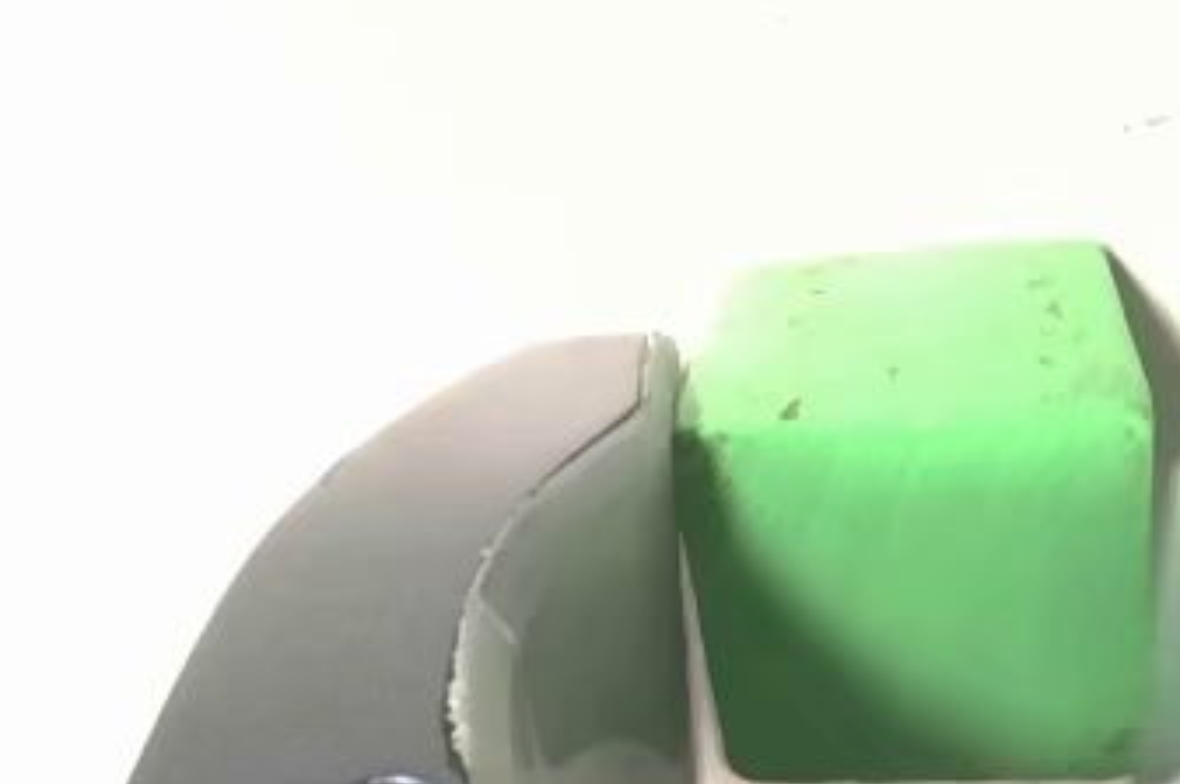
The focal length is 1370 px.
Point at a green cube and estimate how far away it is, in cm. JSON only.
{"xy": [912, 432], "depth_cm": 10.6}
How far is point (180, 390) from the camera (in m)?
0.172
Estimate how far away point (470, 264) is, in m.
0.155
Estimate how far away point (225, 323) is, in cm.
16.6
